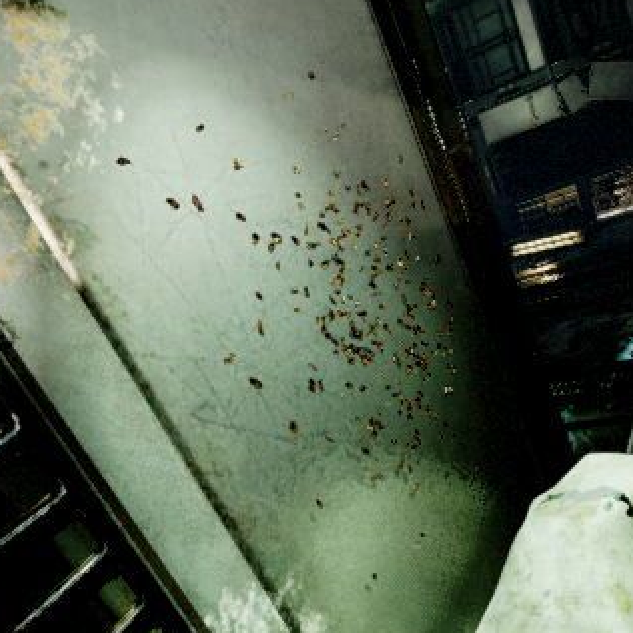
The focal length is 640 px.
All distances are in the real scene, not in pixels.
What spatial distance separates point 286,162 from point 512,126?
39.4 ft

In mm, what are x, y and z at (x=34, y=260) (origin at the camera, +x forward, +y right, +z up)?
(1164, -446, 77)

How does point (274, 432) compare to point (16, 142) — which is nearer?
point (16, 142)

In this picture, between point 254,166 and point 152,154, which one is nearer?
point 152,154

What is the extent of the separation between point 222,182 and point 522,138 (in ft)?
40.4

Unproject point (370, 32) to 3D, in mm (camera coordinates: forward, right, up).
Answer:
(2341, 204, 925)

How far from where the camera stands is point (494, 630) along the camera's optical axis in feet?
4.98

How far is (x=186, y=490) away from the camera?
125 centimetres

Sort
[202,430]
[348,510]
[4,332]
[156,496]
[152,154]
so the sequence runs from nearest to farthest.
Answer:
[4,332]
[156,496]
[202,430]
[152,154]
[348,510]

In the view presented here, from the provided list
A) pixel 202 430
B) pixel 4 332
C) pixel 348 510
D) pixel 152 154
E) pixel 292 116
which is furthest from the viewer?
pixel 292 116

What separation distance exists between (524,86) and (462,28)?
5.07 feet

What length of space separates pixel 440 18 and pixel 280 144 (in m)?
12.2

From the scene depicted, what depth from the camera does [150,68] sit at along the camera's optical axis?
152cm

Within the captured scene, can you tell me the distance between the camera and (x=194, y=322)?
55.9 inches

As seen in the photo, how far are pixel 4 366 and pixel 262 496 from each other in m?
0.58

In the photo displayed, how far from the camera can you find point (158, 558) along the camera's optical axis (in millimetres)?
1169

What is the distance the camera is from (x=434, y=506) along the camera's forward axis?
6.48ft

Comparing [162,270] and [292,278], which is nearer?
[162,270]

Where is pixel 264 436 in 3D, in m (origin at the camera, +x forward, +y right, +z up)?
(1.49, -0.11, -0.28)

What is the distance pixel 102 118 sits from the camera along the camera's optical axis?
1.39 metres

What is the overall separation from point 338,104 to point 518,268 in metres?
10.2

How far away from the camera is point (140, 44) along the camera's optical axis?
152 cm

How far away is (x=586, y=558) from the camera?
4.85 ft
